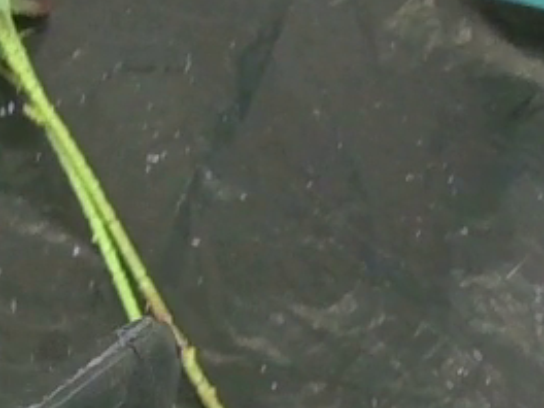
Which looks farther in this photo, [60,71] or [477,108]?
[477,108]

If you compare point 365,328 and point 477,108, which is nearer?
point 365,328

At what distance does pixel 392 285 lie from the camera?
412mm

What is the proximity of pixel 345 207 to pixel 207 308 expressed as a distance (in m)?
0.092

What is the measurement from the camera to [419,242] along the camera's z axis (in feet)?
1.415

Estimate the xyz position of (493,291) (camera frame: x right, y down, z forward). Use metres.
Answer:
(0.107, 0.042, 0.420)

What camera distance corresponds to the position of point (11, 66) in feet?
1.318

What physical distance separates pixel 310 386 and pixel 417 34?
0.241m

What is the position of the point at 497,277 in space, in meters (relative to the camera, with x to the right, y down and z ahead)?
(0.111, 0.036, 0.426)

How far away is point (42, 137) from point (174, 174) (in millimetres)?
59

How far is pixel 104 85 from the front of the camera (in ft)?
1.465

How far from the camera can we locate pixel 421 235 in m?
0.433

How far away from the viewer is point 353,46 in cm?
51.2

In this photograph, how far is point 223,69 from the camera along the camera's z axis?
0.473m

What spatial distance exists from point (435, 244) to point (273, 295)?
0.292ft

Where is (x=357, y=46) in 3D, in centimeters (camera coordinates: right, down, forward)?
(5.0, -9.0, 51.3)

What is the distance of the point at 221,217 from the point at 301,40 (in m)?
0.138

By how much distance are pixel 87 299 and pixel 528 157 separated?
0.246 metres

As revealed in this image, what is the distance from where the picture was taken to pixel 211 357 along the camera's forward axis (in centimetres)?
37.1

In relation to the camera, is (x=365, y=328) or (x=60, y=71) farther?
(x=60, y=71)

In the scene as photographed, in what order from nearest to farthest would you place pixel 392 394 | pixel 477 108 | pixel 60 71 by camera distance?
pixel 392 394
pixel 60 71
pixel 477 108

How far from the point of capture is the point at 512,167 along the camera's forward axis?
471mm

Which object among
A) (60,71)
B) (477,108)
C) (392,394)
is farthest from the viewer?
(477,108)
